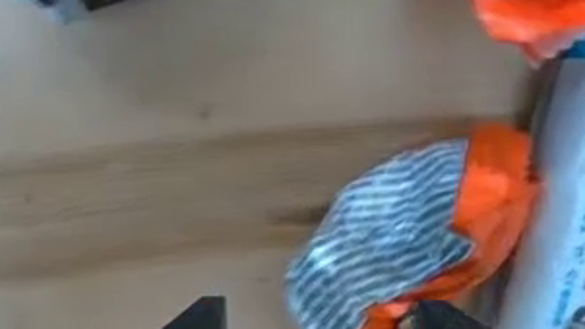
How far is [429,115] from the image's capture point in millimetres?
135

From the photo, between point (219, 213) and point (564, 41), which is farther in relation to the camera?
point (219, 213)

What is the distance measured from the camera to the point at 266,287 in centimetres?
13.7

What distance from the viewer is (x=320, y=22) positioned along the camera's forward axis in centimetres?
12.9

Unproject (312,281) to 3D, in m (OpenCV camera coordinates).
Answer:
(0.004, 0.022, 0.119)

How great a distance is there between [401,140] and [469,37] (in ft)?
0.08

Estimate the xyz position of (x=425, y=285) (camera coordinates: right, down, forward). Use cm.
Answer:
(2.5, 2.3, 11.9)

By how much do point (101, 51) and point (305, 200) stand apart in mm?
51

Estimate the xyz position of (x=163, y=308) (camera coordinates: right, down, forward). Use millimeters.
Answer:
(-28, 31, 134)

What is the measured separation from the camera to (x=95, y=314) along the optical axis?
13.3 centimetres

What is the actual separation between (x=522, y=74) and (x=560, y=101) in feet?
0.04

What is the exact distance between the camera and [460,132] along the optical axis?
0.14m

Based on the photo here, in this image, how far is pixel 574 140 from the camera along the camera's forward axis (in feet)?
0.42

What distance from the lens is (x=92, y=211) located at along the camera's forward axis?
0.13m

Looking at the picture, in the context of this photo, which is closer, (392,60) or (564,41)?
(564,41)

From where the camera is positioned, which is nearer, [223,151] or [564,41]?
[564,41]

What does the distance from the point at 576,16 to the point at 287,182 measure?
6.1 centimetres

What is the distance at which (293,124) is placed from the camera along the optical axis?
0.432 ft

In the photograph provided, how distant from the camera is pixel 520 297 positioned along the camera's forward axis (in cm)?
13.4

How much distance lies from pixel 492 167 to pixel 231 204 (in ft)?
0.17

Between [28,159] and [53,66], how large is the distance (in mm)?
19
